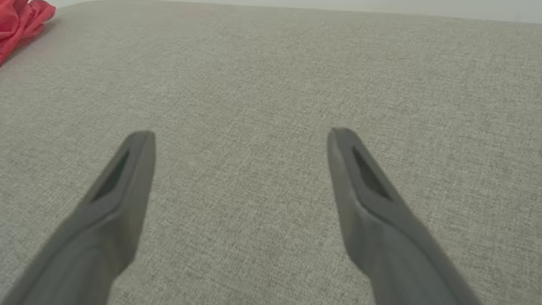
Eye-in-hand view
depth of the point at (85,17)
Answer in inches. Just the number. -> 19.4
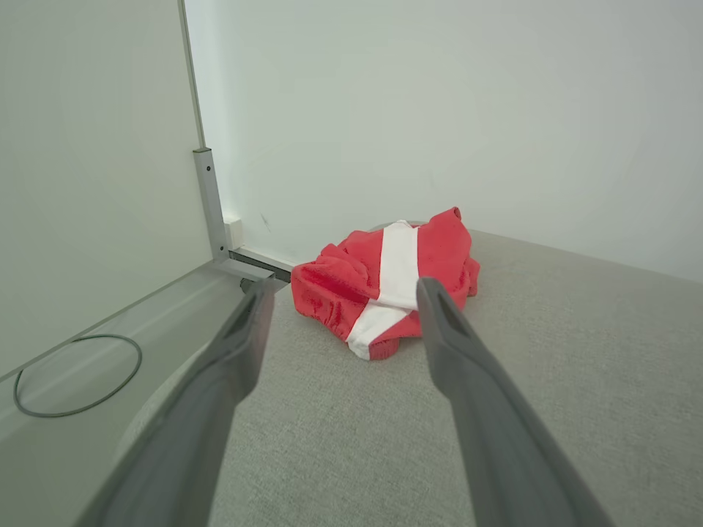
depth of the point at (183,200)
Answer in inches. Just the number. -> 34.1
